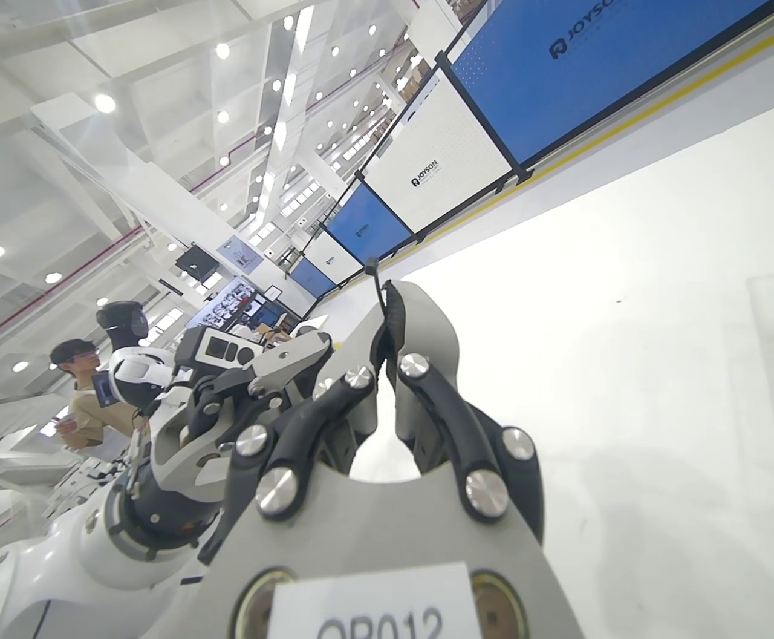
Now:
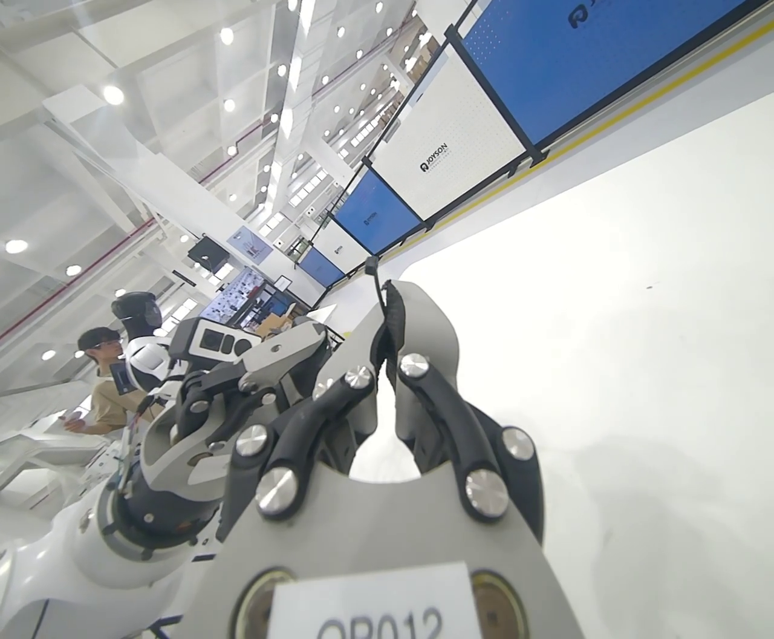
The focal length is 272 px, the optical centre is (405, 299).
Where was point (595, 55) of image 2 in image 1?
[576, 83]
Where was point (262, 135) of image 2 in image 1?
[255, 147]
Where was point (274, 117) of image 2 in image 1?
[268, 130]
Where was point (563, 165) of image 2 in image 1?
[547, 184]
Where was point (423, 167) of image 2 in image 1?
[414, 182]
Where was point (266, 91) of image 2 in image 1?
[261, 105]
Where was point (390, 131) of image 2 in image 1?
[383, 146]
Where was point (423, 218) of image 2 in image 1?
[414, 231]
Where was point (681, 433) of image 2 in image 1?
[654, 435]
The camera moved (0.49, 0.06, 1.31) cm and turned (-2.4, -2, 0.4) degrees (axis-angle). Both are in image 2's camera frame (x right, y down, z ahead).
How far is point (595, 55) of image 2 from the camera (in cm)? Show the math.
In image 1: (576, 83)
Lens distortion: small
Corrected for the turn = (576, 83) rotated by (2.4, 2, -0.4) degrees = (594, 57)
Parallax in y = 57 - 55 = 2 px, too small to triangulate
Depth by eye ≈ 147.3 cm
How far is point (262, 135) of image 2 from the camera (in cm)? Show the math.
In image 1: (255, 147)
Lens distortion: small
Corrected for the turn = (255, 147) rotated by (2.4, 2, -0.4) degrees = (263, 136)
Parallax in x = 263 - 262 = 1 px, too small to triangulate
Depth by eye ≈ 517.5 cm
